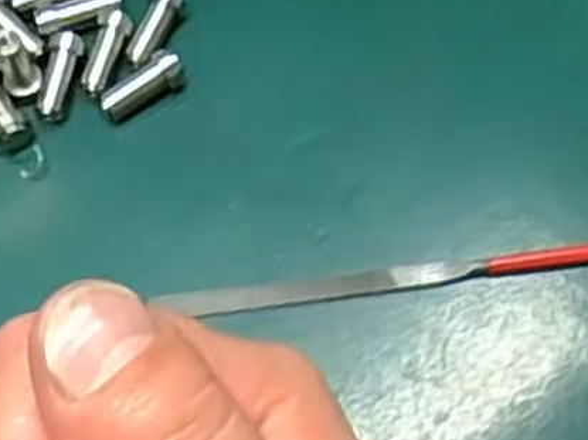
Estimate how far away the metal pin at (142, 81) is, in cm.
33.1
